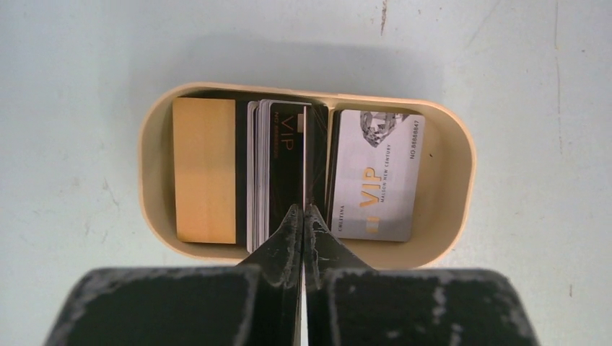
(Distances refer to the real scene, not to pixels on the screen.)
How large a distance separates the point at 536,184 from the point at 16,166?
367 mm

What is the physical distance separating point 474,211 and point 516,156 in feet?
0.16

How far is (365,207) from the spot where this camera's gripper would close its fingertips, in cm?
6.9

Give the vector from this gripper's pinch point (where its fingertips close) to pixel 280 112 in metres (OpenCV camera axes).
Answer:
(-0.013, -0.050, 0.014)

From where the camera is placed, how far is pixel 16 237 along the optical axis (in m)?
0.22

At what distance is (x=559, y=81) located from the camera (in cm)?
20.7

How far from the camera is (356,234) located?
0.21m

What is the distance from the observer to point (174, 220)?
196 mm

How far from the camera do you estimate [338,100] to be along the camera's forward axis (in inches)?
7.04

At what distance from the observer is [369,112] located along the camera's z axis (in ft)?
0.63

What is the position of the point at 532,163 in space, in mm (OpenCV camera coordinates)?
(160, -7, 218)

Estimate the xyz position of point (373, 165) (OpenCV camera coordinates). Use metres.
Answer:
(0.043, -0.006, 0.200)

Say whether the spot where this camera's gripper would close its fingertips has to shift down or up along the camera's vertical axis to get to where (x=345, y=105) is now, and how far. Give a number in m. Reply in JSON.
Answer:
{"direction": "up", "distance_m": 0.060}

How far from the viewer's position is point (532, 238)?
0.23 metres

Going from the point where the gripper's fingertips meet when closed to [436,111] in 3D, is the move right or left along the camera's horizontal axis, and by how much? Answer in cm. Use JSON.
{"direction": "right", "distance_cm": 7.3}

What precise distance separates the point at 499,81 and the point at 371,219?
0.414 feet

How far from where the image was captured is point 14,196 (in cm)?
21.8

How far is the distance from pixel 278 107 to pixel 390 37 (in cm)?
9.5

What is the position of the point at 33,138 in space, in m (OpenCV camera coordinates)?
(-0.187, -0.025, 0.210)

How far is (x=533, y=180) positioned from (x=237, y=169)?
8.13 inches

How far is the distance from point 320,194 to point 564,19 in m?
0.20

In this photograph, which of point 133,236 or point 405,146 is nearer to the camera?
point 405,146

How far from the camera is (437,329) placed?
3.0cm

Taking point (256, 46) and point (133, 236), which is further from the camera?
point (133, 236)
